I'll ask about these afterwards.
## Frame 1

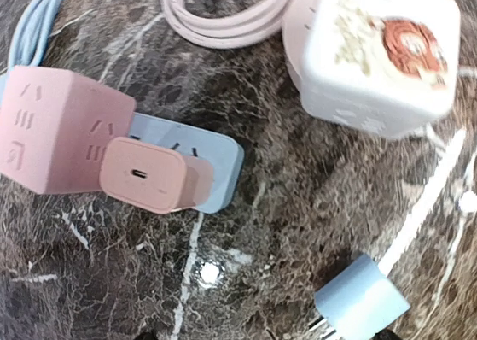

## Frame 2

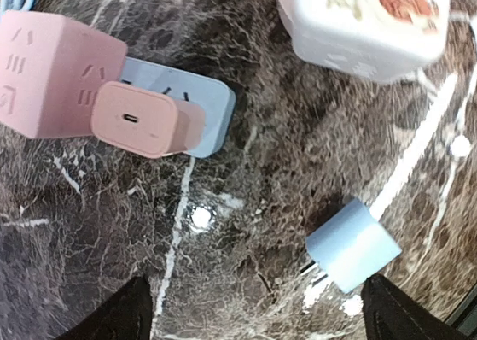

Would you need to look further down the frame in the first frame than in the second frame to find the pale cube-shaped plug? yes
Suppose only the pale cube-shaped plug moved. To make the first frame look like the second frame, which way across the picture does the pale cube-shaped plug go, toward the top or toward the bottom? toward the top
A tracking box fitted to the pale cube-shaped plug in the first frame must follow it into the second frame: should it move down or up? up
